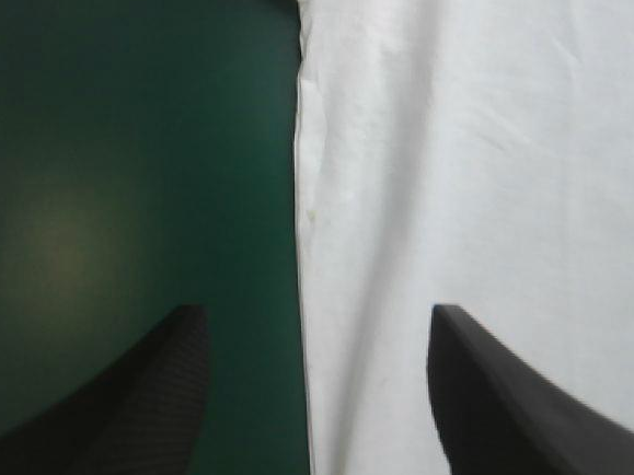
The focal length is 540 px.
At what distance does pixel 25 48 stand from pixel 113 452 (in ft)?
0.791

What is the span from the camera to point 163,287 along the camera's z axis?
0.270 meters

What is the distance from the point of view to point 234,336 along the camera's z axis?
0.904ft

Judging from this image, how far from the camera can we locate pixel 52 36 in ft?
0.822

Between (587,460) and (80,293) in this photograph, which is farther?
(80,293)

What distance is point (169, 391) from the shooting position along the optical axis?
9.4 centimetres

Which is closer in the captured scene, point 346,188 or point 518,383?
point 518,383

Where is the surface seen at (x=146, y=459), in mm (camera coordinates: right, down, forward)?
(-25, 33, 84)

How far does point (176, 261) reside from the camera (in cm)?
26.9

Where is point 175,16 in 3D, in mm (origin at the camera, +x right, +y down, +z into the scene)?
(-67, -105, 253)

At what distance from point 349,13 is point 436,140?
7.5 cm

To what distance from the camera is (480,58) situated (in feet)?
0.865

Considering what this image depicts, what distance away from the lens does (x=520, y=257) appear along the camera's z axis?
0.279 meters

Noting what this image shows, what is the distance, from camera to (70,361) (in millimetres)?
276

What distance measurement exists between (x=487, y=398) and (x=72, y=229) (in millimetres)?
229

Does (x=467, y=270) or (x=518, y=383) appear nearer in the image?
(x=518, y=383)

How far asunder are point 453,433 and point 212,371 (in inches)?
7.55

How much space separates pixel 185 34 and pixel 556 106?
187 millimetres

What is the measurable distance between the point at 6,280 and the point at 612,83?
1.032 ft

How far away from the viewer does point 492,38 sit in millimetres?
263

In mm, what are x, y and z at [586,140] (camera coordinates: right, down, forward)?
(137, -49, 275)
